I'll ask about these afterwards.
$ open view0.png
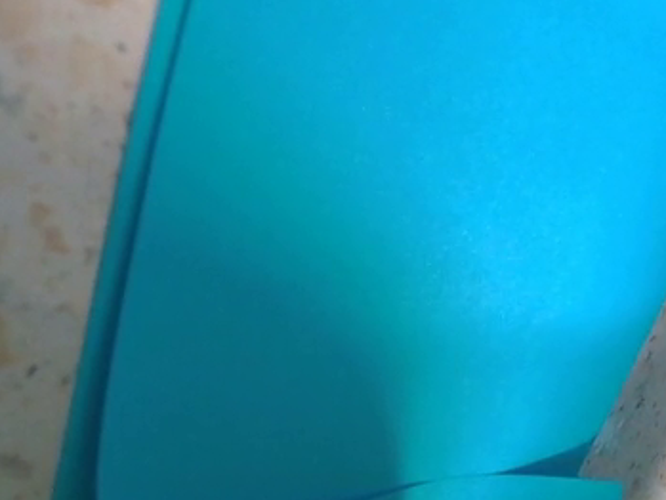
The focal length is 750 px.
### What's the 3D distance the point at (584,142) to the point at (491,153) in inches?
0.7

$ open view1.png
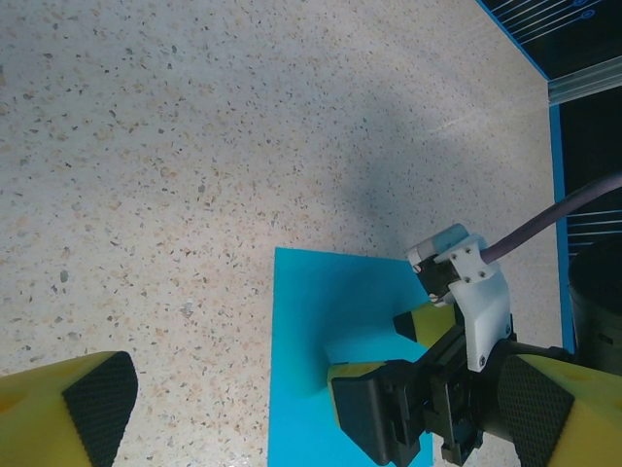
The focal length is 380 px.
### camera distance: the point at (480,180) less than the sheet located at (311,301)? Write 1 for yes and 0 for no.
0

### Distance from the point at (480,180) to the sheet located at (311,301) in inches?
12.3

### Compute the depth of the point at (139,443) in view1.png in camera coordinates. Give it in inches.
7.5

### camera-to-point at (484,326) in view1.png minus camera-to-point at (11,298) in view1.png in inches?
2.1

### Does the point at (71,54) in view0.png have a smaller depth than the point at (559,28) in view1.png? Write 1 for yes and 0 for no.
1

